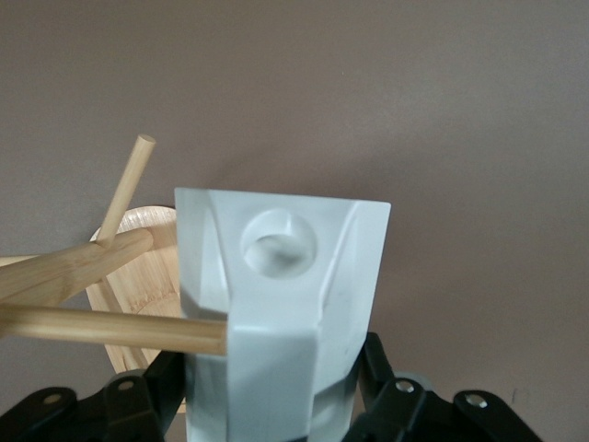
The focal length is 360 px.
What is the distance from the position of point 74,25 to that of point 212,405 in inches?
15.01

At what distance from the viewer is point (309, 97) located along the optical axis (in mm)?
387

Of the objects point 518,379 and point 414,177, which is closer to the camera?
point 414,177

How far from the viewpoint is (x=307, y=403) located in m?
0.109

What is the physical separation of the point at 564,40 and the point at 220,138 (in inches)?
17.52

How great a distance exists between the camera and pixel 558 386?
47.5cm

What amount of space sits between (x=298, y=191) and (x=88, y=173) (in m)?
0.212

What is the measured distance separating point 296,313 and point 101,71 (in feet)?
1.169

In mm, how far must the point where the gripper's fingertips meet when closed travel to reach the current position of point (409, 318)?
304

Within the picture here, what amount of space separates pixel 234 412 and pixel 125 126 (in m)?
0.327

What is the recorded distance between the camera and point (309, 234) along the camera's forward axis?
0.116m

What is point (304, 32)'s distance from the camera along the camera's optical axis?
38.2cm

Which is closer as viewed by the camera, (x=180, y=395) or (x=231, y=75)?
(x=180, y=395)

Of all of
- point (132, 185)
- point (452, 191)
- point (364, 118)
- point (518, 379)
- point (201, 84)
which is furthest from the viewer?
point (518, 379)

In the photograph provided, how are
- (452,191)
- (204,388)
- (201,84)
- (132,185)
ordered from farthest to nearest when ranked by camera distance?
(452,191) > (201,84) > (132,185) > (204,388)

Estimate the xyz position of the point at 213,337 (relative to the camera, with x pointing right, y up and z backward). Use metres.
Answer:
(-0.023, -0.031, -0.099)

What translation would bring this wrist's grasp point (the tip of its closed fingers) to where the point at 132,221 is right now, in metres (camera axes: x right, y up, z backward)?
(-0.151, 0.066, -0.185)

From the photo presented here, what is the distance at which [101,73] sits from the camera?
34.6cm

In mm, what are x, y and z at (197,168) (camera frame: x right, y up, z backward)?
(-103, 58, -369)

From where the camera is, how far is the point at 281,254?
11.6 centimetres

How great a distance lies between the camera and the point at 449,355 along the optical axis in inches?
17.36

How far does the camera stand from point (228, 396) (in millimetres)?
106

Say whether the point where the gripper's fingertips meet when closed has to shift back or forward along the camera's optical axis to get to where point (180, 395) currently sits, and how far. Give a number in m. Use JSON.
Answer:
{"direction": "back", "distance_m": 0.025}

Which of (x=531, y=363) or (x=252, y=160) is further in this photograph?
(x=531, y=363)

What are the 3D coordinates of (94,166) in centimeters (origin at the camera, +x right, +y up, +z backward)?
(-20.0, 5.8, -35.0)

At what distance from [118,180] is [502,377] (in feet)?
1.697

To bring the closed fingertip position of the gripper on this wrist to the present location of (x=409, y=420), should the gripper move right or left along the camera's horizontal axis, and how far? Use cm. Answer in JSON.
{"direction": "right", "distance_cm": 4.0}
